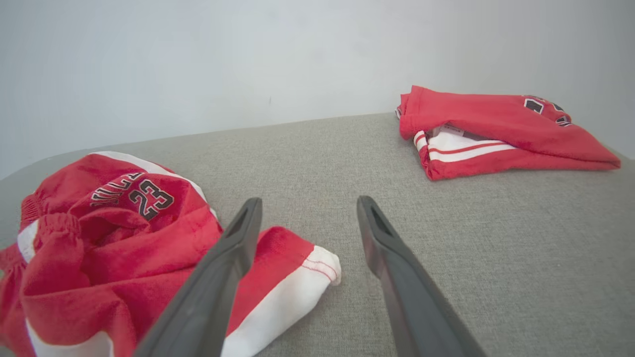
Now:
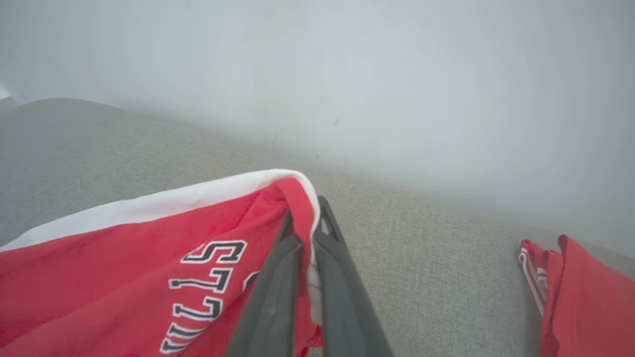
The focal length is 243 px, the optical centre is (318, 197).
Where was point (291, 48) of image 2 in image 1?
[217, 54]
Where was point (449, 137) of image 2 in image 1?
[345, 80]
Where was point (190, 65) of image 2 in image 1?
[147, 92]
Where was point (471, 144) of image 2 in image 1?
[360, 79]
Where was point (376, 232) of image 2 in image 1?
[300, 129]
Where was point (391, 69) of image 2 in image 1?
[287, 45]
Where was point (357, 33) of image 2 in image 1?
[256, 29]
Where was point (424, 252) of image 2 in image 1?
[333, 128]
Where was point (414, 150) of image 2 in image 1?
[328, 99]
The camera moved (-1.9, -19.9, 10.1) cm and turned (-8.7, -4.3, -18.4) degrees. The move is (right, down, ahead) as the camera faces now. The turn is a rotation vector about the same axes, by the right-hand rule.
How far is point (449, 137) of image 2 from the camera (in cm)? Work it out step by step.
Same point in image 1: (345, 80)
Lens distortion: small
With the camera's turn undone = (345, 80) rotated by (8.7, 4.3, 18.4) degrees = (412, 48)
Disparity in y = 48 - 137 = -89 px
Pixels from centre = 48 - 197 = -149 px
Depth = (focal length * move down - pixels from centre * move ahead) / disparity = (243 * (-19.9) - (-149) * 10.1) / (-89) = (-4835.7 - (-1504.9)) / (-89) = -3330.8 / (-89) = 37.4 cm
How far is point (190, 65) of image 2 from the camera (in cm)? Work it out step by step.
Same point in image 1: (147, 92)
Lens distortion: small
With the camera's turn undone = (147, 92) rotated by (8.7, 4.3, 18.4) degrees = (207, 1)
Disparity in y = 1 - 65 = -64 px
Pixels from centre = 1 - 197 = -196 px
Depth = (focal length * move down - pixels from centre * move ahead) / disparity = (243 * (-19.9) - (-196) * 10.1) / (-64) = (-4835.7 - (-1979.6)) / (-64) = -2856.1 / (-64) = 44.6 cm
